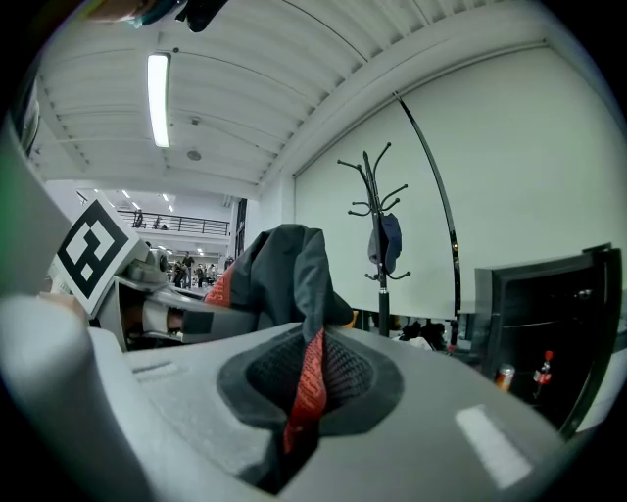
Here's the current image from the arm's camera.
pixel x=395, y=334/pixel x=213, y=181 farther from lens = pixel x=213, y=181
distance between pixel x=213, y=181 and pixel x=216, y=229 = 533 centimeters
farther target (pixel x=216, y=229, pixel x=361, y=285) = pixel x=216, y=229
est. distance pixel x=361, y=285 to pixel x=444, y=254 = 65 centimeters
